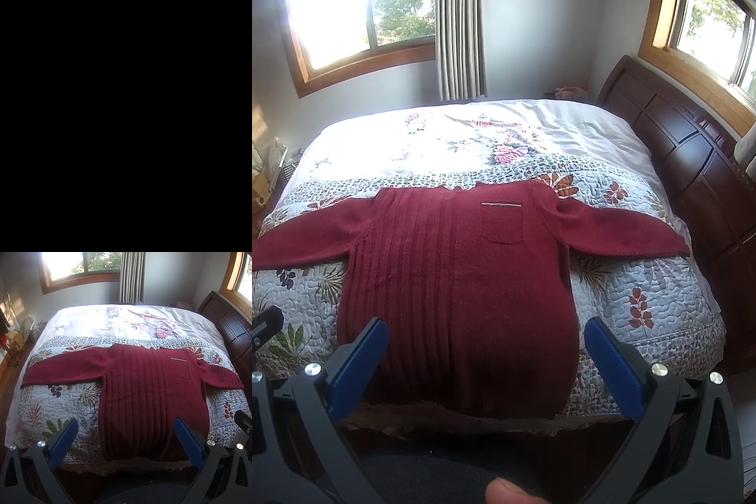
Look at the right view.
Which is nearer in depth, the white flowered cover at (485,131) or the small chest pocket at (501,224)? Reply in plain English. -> That's the small chest pocket.
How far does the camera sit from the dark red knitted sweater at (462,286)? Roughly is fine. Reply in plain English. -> Around 41 cm.
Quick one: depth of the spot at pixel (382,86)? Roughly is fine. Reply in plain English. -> That's 148 cm.
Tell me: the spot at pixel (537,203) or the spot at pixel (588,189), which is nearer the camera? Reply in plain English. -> That would be the spot at pixel (537,203).
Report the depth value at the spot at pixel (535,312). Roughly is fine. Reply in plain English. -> Close to 42 cm.
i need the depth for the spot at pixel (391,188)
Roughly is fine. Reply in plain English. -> That's 55 cm.
